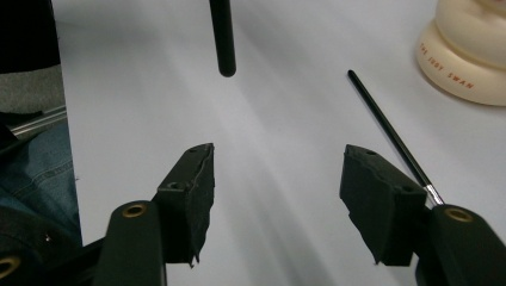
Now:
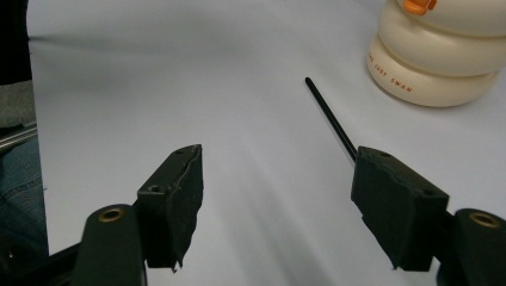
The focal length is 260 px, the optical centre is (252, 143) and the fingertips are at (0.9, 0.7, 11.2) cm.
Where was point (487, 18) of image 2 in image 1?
out of view
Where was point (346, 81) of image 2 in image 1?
[394, 76]
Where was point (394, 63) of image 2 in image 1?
[452, 56]
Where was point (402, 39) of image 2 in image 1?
[466, 28]
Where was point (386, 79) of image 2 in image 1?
[441, 74]
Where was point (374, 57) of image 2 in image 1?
[427, 49]
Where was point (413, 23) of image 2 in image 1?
[484, 9]
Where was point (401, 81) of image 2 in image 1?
[460, 76]
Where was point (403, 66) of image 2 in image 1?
[464, 58]
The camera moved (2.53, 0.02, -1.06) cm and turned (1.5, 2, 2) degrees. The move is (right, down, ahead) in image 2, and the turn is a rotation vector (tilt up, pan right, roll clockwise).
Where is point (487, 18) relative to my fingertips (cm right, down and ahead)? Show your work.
Same point in image 1: out of view, so can't triangulate
Depth by eye: about 15.0 cm
Right of the camera = (x - centre x) * depth / focal length = (487 - 252) * 15.0 / 260 = 13.6 cm
Down from the camera = (y - centre y) * depth / focal length = (18 - 143) * 15.0 / 260 = -7.2 cm
Offset = (right, down, depth) - fingertips = (13.6, -7.2, 15.0) - (0.9, 0.7, 11.2) = (12.7, -7.9, 3.8) cm
Between the fingers? no
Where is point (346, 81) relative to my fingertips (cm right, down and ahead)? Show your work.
Same point in image 1: (394, 76)
Lens distortion: small
Without the rotation = (394, 76) rotated by (-1.5, -2, -2) degrees = (379, 80)
Disparity in x = 379 - 346 = 33 px
Pixels from centre = 379 - 252 = 127 px
Depth = (focal length * move right - pixels from centre * move ahead) / disparity = (260 * 2.53 - 127 * (-1.06)) / 33 = (657.8 - (-134.62)) / 33 = 792.42 / 33 = 24.0 cm
Right of the camera = (x - centre x) * depth / focal length = (346 - 252) * 24.0 / 260 = 8.7 cm
Down from the camera = (y - centre y) * depth / focal length = (81 - 143) * 24.0 / 260 = -5.7 cm
Offset = (right, down, depth) - fingertips = (8.7, -5.7, 24.0) - (0.9, 0.7, 11.2) = (7.8, -6.4, 12.8) cm
Between the fingers? no
